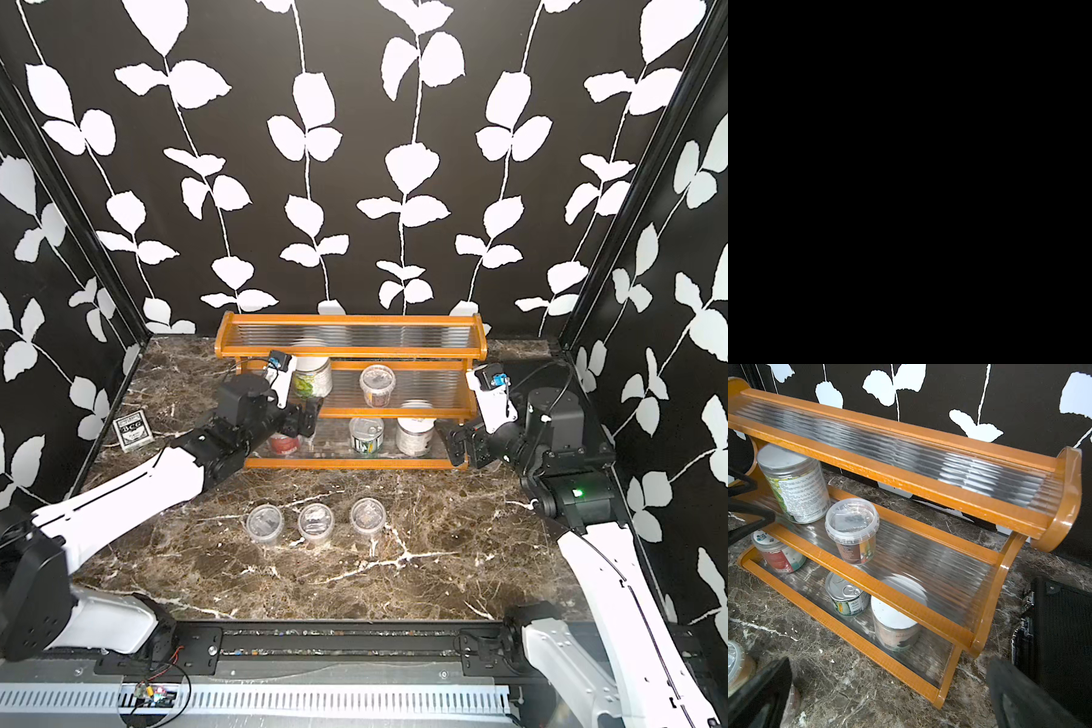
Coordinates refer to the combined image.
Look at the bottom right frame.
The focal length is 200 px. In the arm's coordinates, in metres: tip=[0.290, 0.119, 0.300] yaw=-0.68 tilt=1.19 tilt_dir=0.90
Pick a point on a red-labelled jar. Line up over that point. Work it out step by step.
Red-labelled jar: pixel (778, 556)
Where the gripper would land: (889, 721)
Error right in the image ≈ -0.224 m
Error up in the image ≈ 0.237 m
Image right, in the arm's axes = (cos(yaw), sin(yaw)) = (cos(-0.68), sin(-0.68)) = (0.778, -0.629)
Image up, in the arm's axes = (-sin(yaw), cos(yaw)) = (0.629, 0.778)
Move = error right × image right + error up × image up = -0.224 × (0.778, -0.629) + 0.237 × (0.629, 0.778) = (-0.025, 0.325) m
Goal = tip + move = (0.290, 0.119) + (-0.025, 0.325) = (0.265, 0.444) m
Length of the move = √((-0.025)² + 0.325²) = 0.326 m
Lined up before moving (within 0.02 m)? 0.326 ≥ 0.02, so no
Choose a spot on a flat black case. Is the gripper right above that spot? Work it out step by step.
Flat black case: pixel (1089, 648)
Where the gripper would land: (889, 721)
Error right in the image ≈ 0.305 m
Error up in the image ≈ 0.082 m
Image right, in the arm's axes = (cos(yaw), sin(yaw)) = (cos(-0.68), sin(-0.68)) = (0.778, -0.629)
Image up, in the arm's axes = (-sin(yaw), cos(yaw)) = (0.629, 0.778)
Move = error right × image right + error up × image up = 0.305 × (0.778, -0.629) + 0.082 × (0.629, 0.778) = (0.289, -0.128) m
Goal = tip + move = (0.290, 0.119) + (0.289, -0.128) = (0.579, -0.009) m
Length of the move = √(0.289² + (-0.128)²) = 0.316 m
Lined up (within 0.02 m)? 0.316 ≥ 0.02, so no
